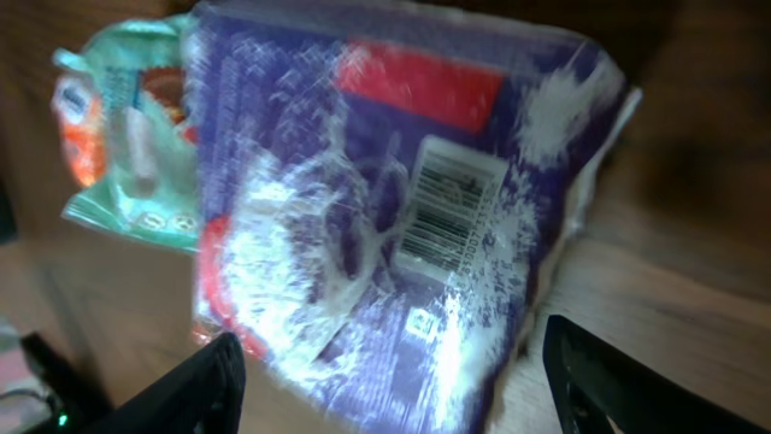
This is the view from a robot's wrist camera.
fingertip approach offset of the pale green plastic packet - 10.7cm
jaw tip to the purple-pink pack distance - 5.7cm
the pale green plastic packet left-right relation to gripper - Left
